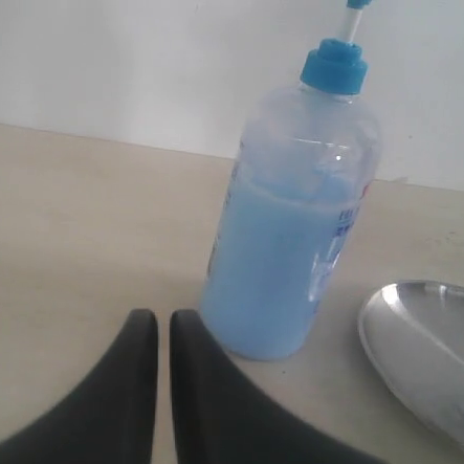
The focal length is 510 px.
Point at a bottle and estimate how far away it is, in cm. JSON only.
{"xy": [310, 151], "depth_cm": 28.1}
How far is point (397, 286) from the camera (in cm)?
45.8
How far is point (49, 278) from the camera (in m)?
0.42
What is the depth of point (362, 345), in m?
0.39
